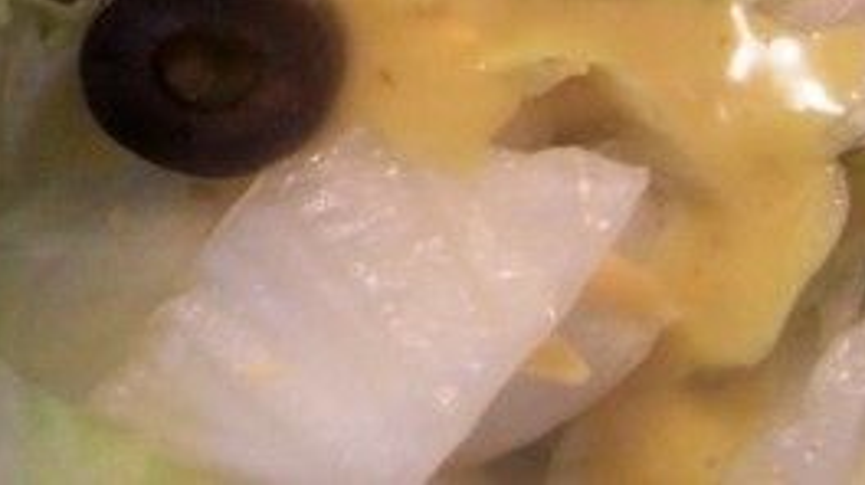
By my estimate, the point at (208,224) is 10.5 inches from the camera.
The direct distance between the point at (584,47) and the black olive slice seen at (214,57) works out to 1.1 inches.
The image puts the black olive slice seen at (214,57) at a depth of 10.4 inches.
In camera coordinates, the point at (584,47) has a depth of 10.4 inches.
Taking depth into account, the point at (208,224) and the point at (106,152) are 0.4 inches apart.
The distance between the lens and the point at (106,152) is 10.8 inches.
By my estimate, the point at (348,90) is 10.4 inches from the camera.
